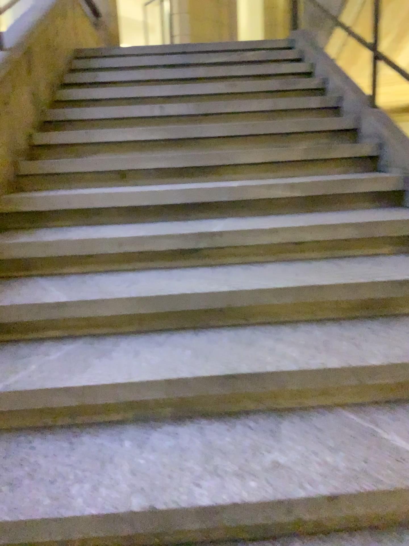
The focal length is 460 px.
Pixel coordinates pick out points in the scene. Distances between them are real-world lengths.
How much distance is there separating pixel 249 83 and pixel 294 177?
3.93 feet

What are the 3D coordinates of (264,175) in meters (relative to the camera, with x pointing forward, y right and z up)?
(2.46, 0.33, 0.50)

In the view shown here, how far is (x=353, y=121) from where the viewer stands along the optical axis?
2.68 m

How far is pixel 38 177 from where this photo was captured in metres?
2.38

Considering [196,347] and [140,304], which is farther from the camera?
[140,304]

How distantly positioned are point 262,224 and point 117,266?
0.63 metres

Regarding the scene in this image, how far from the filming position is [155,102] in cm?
309

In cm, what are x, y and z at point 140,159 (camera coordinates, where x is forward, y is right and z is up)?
(244, -34, 57)

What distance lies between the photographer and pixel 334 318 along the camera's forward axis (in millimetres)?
1665

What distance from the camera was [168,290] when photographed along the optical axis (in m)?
1.63

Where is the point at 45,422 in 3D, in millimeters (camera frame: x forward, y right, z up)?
(1355, -471, -460)

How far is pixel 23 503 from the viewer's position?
106cm

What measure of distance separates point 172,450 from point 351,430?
1.63 ft

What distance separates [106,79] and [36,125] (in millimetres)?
945

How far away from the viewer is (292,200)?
89.9 inches

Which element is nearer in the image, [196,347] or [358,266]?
[196,347]

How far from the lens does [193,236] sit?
1887 mm

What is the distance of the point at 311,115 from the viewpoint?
9.27 ft

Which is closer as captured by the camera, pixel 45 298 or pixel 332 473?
pixel 332 473

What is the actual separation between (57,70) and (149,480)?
122 inches

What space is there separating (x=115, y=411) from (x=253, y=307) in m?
0.61

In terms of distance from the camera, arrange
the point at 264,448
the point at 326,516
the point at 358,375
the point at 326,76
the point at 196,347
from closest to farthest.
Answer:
the point at 326,516
the point at 264,448
the point at 358,375
the point at 196,347
the point at 326,76

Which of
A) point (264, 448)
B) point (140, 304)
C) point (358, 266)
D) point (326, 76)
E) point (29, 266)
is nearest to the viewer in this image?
point (264, 448)
